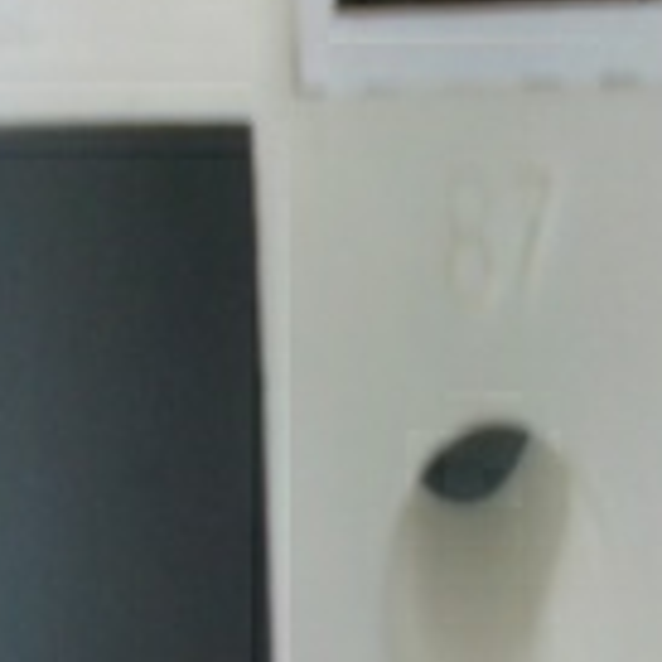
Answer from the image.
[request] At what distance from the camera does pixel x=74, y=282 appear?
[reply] 15.7 cm or so.
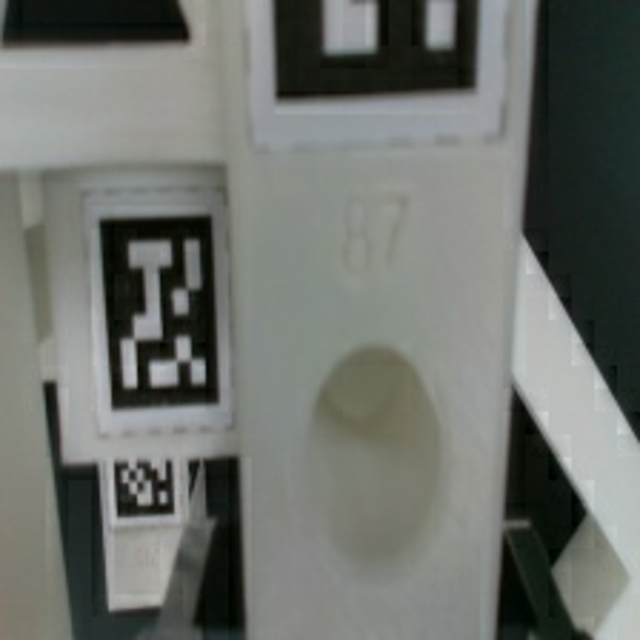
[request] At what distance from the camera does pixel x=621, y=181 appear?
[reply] 18.0 cm or so.
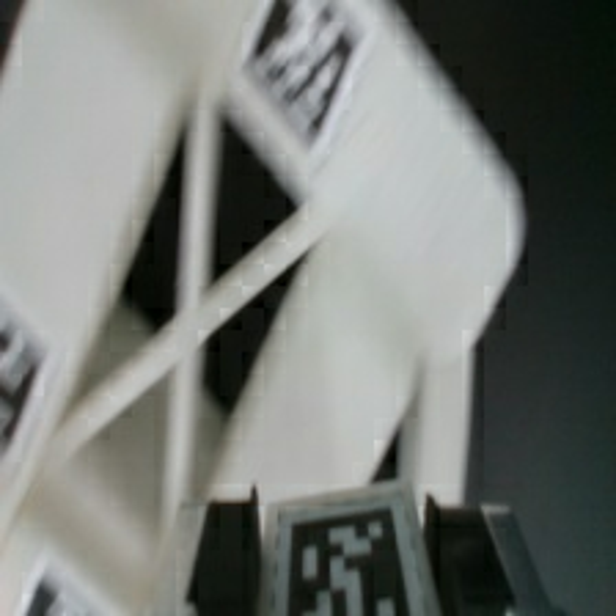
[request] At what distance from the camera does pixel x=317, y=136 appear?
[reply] 12.5 cm or so.
